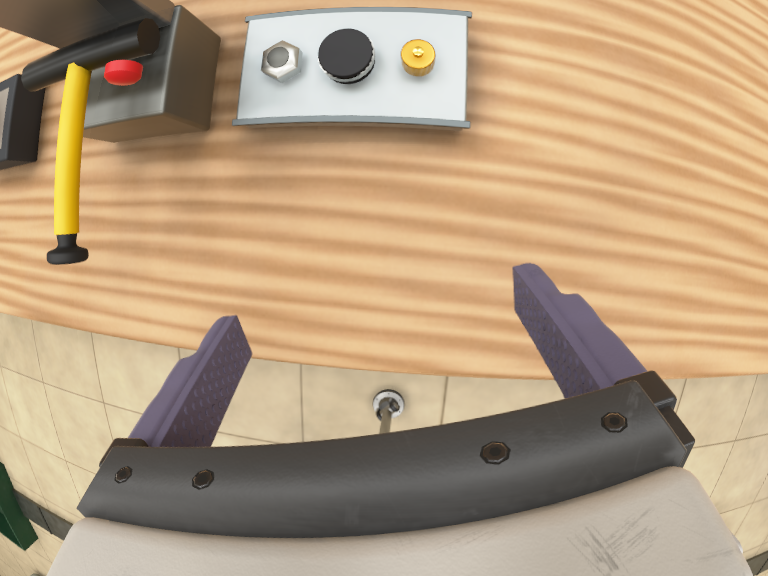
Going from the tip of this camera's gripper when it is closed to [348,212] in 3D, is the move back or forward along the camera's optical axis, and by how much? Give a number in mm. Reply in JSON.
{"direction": "forward", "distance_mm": 177}

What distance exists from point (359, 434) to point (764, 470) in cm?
202.6

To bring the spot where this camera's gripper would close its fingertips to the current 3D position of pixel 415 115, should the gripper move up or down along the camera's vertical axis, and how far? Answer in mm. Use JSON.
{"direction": "up", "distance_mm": 143}

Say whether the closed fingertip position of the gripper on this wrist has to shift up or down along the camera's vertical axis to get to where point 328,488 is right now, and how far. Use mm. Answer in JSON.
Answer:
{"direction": "down", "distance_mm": 21}

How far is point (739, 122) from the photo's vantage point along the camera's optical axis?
10.82 inches

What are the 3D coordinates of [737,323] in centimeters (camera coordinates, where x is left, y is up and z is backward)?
(-40.0, -4.0, -31.5)

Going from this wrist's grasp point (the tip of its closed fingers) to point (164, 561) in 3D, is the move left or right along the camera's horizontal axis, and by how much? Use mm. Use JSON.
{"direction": "left", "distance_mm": 29}

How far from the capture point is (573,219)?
315 mm

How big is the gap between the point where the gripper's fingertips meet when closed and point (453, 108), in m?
0.203

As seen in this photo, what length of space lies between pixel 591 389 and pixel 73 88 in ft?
1.143

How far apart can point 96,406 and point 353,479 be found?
181.1cm

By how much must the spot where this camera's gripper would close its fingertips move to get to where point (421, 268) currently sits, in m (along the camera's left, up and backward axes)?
(-0.036, 0.026, -0.181)

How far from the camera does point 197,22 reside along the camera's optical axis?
0.258 m

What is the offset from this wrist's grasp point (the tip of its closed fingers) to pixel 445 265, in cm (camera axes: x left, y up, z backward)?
(-5.6, 2.9, -17.9)

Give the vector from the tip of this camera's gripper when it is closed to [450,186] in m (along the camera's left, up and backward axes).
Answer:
(-0.060, 0.095, -0.166)

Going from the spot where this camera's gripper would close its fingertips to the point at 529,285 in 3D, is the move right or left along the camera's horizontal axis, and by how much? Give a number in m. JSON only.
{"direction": "right", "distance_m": 0.053}

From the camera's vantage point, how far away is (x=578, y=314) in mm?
104

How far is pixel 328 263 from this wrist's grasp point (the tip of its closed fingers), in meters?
0.194

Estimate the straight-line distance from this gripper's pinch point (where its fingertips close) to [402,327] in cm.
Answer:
19.5

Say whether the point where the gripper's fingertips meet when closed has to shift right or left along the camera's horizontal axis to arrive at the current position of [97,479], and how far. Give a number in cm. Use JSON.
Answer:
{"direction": "left", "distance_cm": 5.6}
